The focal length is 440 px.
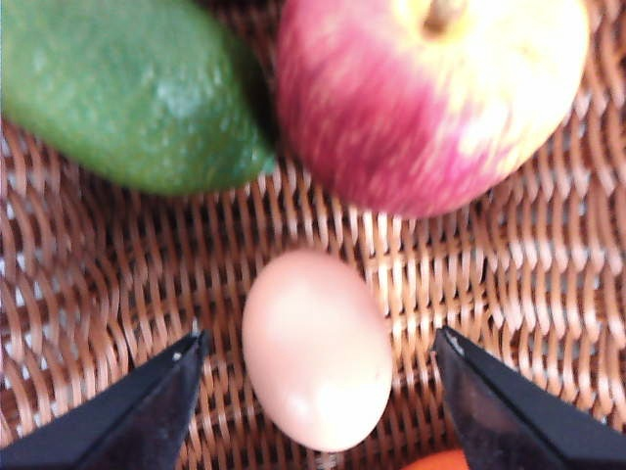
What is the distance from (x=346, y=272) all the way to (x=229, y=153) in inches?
1.85

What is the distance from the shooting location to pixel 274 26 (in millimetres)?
144

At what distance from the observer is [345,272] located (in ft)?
0.422

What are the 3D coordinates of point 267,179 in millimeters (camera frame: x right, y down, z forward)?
(-20, -18, 149)

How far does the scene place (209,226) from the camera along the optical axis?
0.149 metres

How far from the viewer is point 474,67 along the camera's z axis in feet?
0.266

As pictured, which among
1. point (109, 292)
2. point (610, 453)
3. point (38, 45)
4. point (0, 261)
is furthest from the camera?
point (109, 292)

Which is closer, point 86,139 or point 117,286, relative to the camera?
point 86,139

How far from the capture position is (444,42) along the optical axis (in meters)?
0.081

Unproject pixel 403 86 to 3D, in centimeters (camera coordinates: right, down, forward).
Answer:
(1.4, -2.7, 8.0)

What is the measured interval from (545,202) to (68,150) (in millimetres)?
130

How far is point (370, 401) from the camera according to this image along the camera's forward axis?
0.400 ft

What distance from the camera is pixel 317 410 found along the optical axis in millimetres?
118

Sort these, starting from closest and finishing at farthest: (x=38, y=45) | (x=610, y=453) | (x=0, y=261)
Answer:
(x=610, y=453) < (x=38, y=45) < (x=0, y=261)

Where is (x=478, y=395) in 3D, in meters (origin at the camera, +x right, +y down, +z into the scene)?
(0.033, 0.035, 0.097)

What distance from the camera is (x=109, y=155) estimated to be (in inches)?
4.07

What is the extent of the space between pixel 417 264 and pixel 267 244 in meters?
0.054

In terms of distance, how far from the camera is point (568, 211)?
0.130 meters

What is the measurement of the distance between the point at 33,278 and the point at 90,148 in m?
0.048

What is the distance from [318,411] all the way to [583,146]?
10.1 cm

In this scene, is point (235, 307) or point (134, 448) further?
point (235, 307)

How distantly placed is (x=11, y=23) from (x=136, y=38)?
2.4cm
